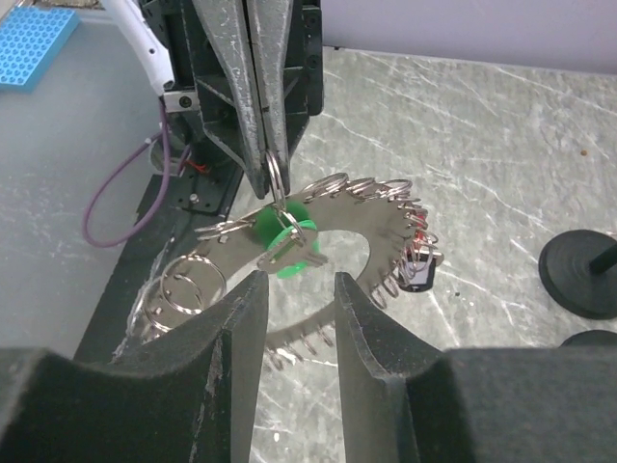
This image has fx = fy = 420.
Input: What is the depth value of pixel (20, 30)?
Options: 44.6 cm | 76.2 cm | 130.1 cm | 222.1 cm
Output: 76.2 cm
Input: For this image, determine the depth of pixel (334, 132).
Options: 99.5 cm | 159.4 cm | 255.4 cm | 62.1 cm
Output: 62.1 cm
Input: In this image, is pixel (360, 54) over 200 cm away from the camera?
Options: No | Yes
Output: No
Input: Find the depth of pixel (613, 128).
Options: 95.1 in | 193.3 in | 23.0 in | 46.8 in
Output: 23.0 in
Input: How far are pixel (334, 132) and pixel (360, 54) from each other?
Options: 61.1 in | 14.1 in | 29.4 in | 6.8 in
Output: 6.8 in
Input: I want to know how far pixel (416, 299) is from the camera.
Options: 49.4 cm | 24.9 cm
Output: 49.4 cm
